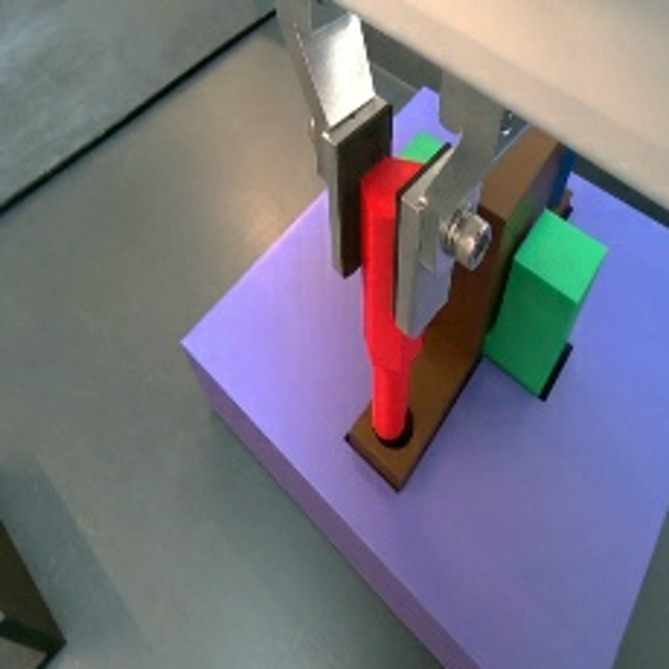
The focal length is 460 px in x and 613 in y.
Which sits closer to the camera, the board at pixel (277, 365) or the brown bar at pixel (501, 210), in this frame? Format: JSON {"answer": "brown bar"}
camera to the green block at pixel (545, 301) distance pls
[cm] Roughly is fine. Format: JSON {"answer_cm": 19}
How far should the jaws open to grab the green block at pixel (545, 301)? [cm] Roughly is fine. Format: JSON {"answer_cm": 3}
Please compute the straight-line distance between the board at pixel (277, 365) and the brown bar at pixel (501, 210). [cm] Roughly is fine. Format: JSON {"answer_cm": 13}
